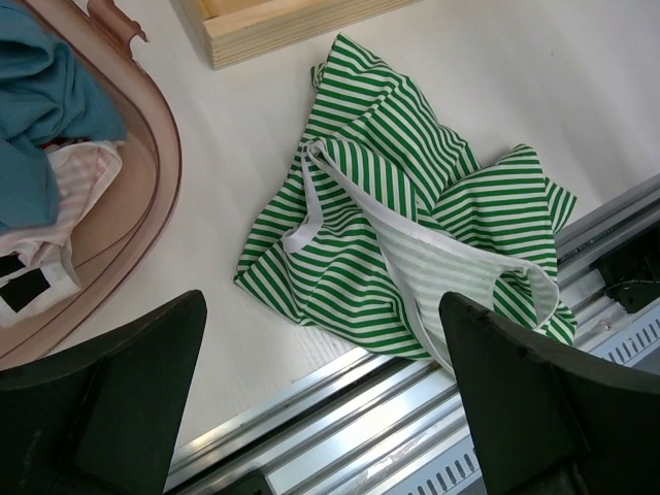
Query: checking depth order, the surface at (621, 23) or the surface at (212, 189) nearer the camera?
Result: surface at (212, 189)
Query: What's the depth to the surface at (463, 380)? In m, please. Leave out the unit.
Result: 0.129
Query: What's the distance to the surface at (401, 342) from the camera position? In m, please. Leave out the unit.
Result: 0.360
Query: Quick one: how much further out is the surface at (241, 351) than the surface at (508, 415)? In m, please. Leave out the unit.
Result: 0.259
